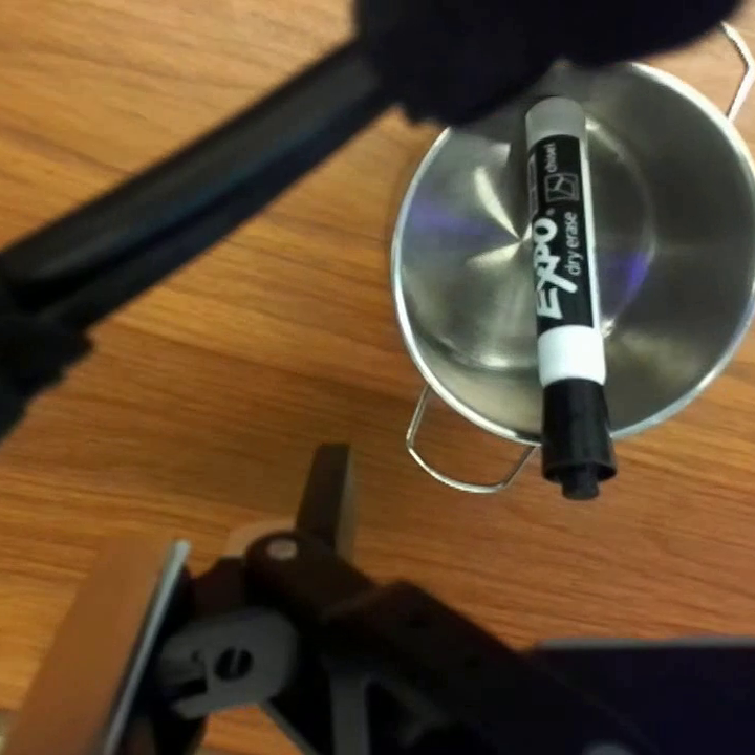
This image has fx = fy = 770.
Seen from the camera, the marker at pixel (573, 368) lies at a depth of 8 inches.
